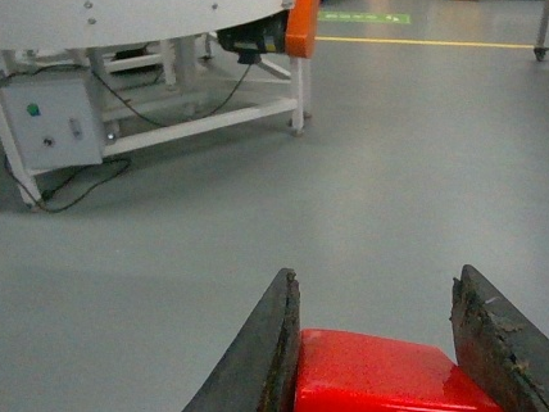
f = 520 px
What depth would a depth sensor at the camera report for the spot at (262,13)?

1.87 metres.

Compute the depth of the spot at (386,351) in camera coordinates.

0.09 metres.

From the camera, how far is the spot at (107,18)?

1.59 metres.

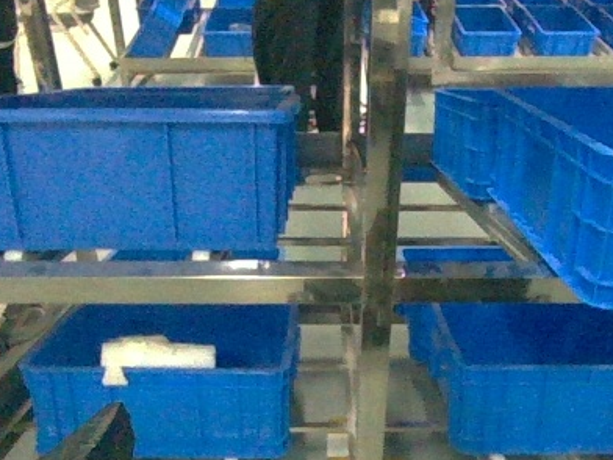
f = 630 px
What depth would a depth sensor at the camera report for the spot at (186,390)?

0.98 metres.

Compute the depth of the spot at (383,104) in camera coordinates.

0.65 metres.

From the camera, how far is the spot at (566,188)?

0.69 metres.

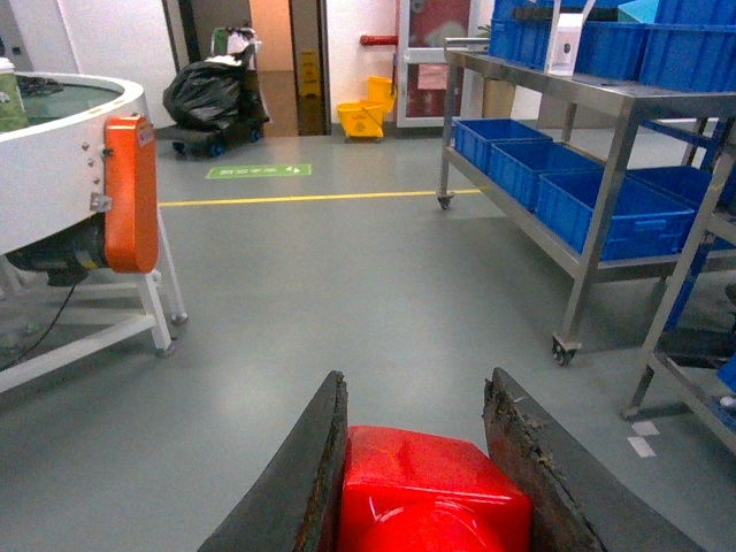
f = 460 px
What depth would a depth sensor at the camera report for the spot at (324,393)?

0.09 metres.

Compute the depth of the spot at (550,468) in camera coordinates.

0.07 metres.

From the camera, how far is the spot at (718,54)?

1.25 metres.

